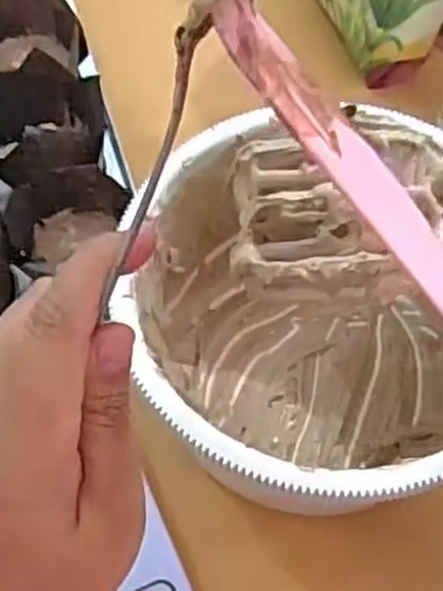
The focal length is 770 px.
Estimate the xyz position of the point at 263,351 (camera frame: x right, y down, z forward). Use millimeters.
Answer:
(25, 34, 464)

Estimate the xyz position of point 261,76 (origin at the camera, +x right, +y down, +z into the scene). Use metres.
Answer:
(0.009, -0.050, 0.184)

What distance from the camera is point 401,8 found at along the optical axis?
0.533 m

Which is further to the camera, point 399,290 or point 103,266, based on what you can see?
point 399,290

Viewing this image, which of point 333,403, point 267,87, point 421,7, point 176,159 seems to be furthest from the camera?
point 421,7

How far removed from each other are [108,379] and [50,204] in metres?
0.282

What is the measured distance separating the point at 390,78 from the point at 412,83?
0.67 inches

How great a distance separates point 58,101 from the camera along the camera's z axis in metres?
0.517

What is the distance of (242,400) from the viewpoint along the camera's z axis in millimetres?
446

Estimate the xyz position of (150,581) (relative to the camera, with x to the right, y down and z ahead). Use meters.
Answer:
(-0.037, 0.147, 0.386)

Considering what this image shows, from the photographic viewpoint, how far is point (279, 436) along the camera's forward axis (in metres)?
0.432

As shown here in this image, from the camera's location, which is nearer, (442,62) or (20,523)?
(20,523)

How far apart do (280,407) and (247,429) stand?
2.4 cm

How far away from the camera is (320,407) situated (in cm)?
44.3

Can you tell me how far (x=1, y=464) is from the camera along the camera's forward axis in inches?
8.02

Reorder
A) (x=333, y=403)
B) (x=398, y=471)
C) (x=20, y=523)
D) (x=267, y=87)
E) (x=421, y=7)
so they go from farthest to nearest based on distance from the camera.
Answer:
1. (x=421, y=7)
2. (x=333, y=403)
3. (x=398, y=471)
4. (x=20, y=523)
5. (x=267, y=87)

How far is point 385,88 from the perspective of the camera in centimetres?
59.5

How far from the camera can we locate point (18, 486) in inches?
8.09

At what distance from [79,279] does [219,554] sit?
251 millimetres

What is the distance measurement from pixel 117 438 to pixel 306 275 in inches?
4.87

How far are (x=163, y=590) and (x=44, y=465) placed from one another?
0.208m

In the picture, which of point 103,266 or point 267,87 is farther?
point 103,266

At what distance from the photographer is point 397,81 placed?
1.948ft
